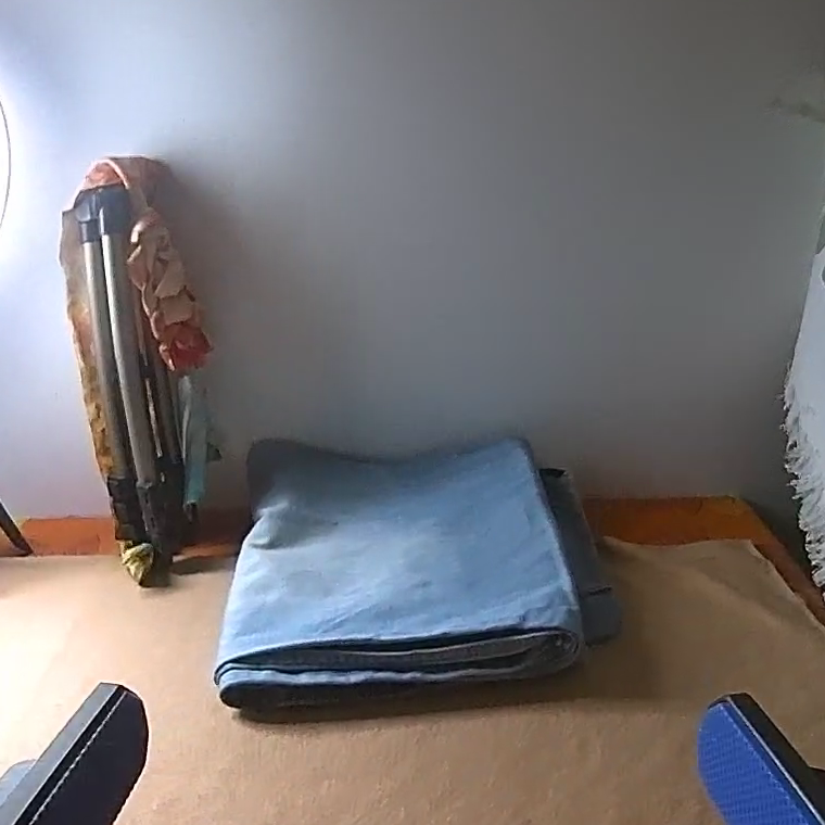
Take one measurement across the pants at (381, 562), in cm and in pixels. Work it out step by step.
Actual span ≈ 25.9 cm
Edge pixels: (232, 581), (591, 536)
Apparent span = √((591 - 232)² + (581 - 536)²) = 362 px
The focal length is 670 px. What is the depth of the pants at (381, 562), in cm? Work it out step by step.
Distance = focal length × actual span / apparent span = 670 × 25.9 / 362 = 47.9 cm
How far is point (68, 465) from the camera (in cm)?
56.3
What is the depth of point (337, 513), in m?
0.52
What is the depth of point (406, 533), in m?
0.49
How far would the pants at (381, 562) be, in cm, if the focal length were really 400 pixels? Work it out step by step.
Distance = focal length × actual span / apparent span = 400 × 25.9 / 362 = 28.6 cm
